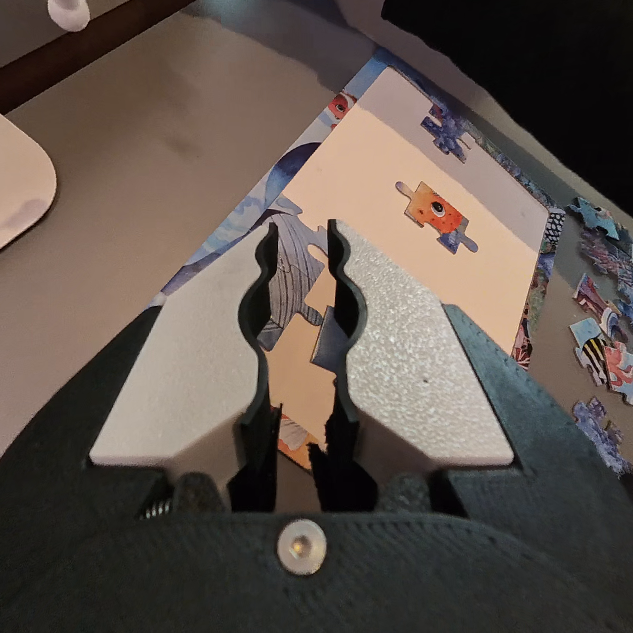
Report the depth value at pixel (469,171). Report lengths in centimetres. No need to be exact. approximately 31 centimetres
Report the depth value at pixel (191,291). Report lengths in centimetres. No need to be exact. approximately 10 centimetres
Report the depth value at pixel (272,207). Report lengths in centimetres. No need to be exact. approximately 23 centimetres
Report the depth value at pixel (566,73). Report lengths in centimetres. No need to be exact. approximately 25 centimetres
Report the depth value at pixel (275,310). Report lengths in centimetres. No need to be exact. approximately 21 centimetres
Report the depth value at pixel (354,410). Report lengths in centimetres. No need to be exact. approximately 7 centimetres
